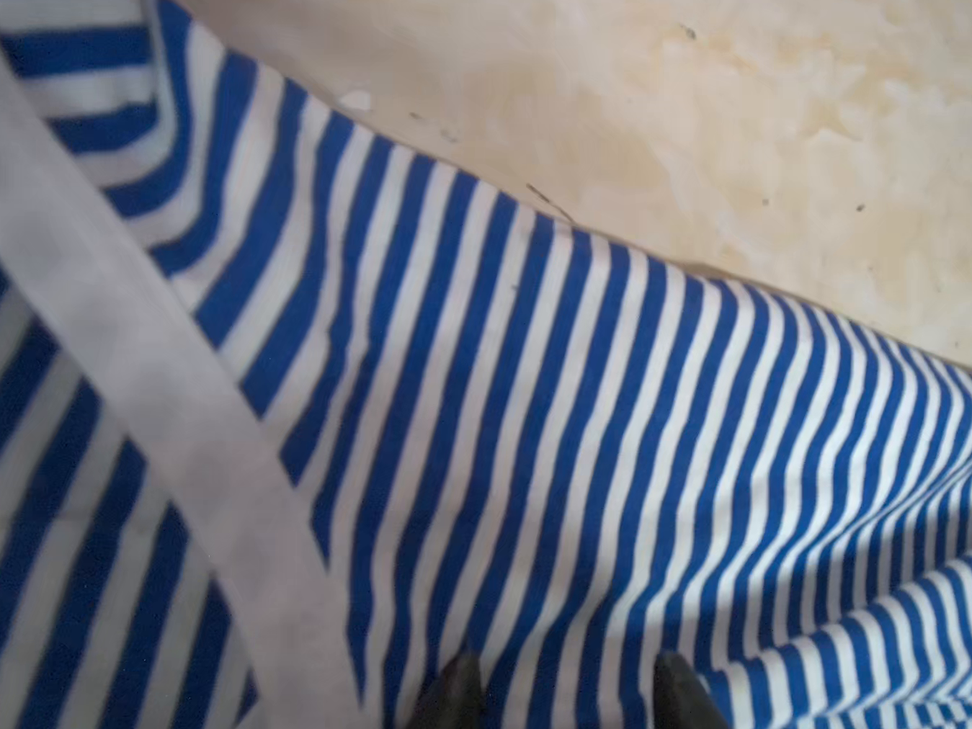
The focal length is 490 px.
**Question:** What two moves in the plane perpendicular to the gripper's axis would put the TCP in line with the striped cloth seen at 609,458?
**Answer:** right 0.013 m / up 0.026 m

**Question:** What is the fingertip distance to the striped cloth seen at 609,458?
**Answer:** approx. 0.046 m

